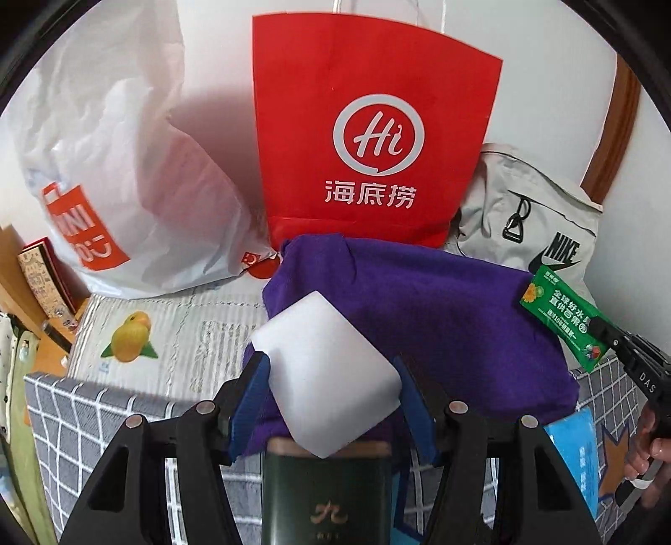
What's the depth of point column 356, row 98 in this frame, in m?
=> 0.173 m
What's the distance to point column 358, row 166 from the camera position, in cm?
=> 22.8 cm
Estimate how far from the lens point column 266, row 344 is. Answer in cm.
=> 12.7 cm
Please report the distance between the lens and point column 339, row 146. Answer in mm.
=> 211 mm
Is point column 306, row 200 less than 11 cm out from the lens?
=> nope
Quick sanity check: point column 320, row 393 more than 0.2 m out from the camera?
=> nope
